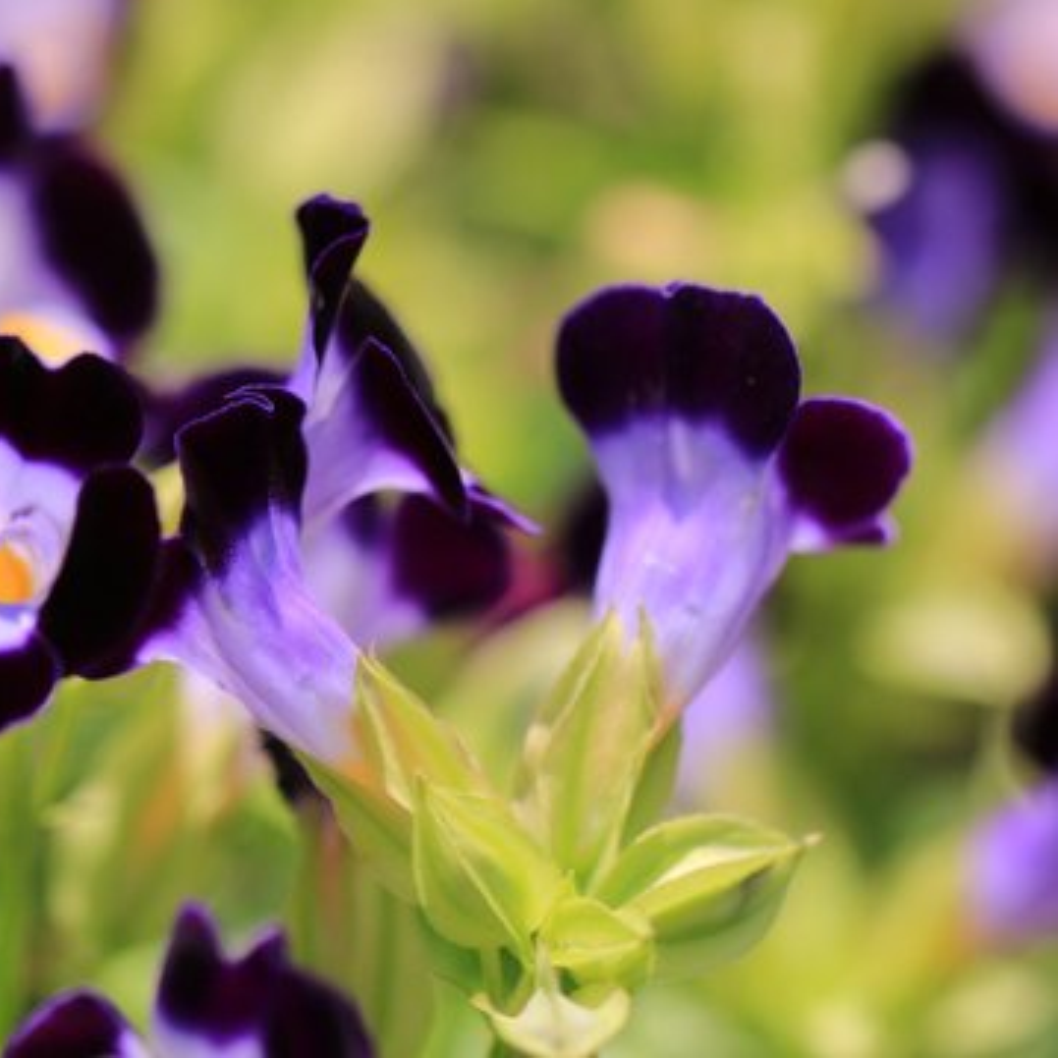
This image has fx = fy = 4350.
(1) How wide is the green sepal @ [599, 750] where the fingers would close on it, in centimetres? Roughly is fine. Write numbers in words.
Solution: one centimetre
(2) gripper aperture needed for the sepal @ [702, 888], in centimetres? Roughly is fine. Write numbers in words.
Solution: one centimetre
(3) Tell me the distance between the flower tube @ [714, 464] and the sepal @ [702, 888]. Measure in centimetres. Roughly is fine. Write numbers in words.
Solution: three centimetres
